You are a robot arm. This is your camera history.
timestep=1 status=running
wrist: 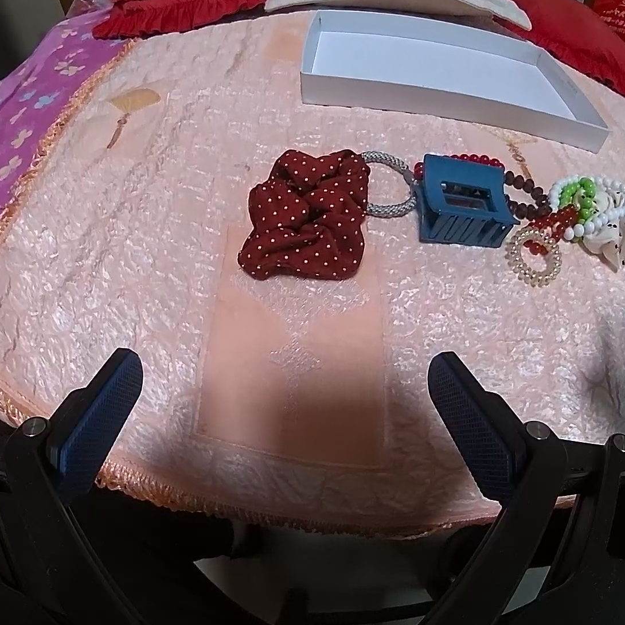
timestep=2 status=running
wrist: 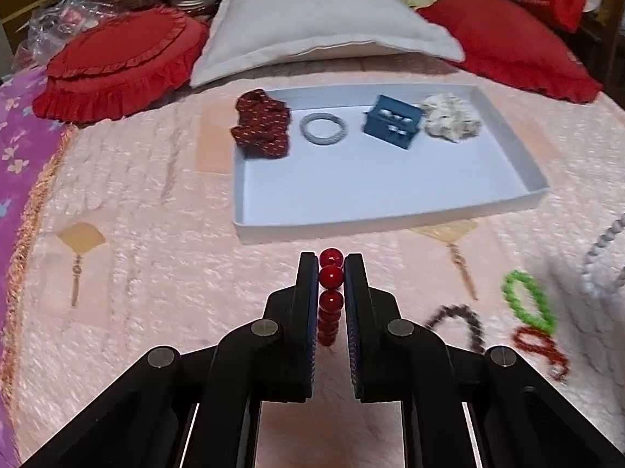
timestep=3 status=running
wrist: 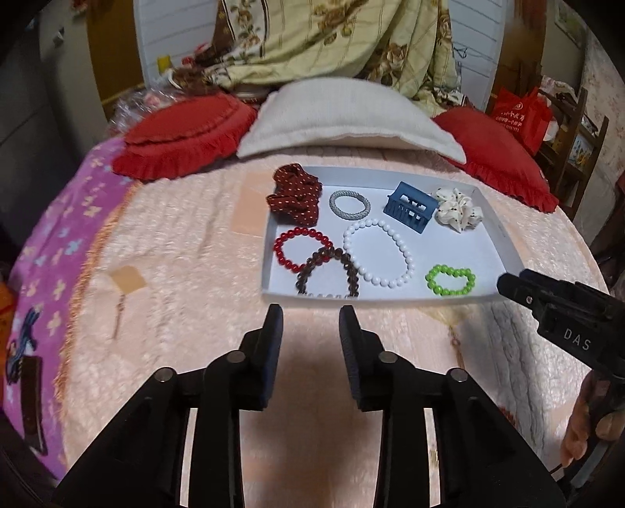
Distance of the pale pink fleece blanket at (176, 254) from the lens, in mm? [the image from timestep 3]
Seen from the camera, the pale pink fleece blanket at (176, 254) lies at a depth of 272 millimeters.

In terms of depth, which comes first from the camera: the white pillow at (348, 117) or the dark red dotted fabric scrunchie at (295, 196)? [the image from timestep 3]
Of the white pillow at (348, 117) and the dark red dotted fabric scrunchie at (295, 196), the shallower in depth is the dark red dotted fabric scrunchie.

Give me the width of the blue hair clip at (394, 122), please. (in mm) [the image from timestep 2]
Side to side, the width of the blue hair clip at (394, 122) is about 64 millimeters.

